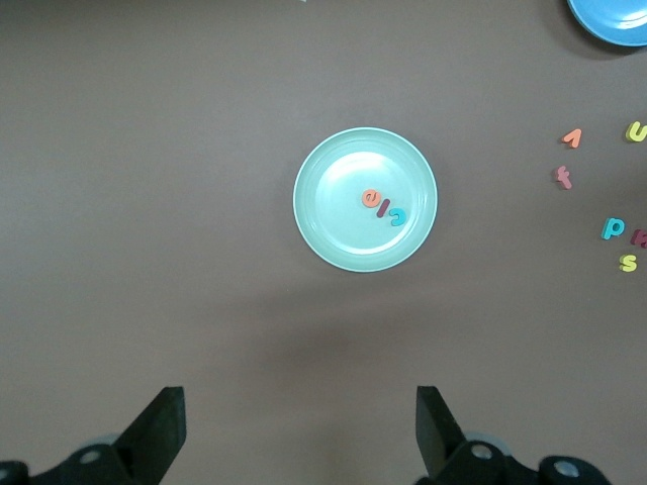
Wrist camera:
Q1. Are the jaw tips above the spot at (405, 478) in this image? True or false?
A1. True.

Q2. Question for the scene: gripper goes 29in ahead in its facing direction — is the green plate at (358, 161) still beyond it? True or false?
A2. false

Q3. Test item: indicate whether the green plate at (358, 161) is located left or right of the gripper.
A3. That's right.

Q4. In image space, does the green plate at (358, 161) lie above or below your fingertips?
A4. In the camera image, the green plate at (358, 161) is above the fingertips.

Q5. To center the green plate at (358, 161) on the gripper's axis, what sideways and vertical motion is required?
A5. Move 2.1in right and 5.8in up.

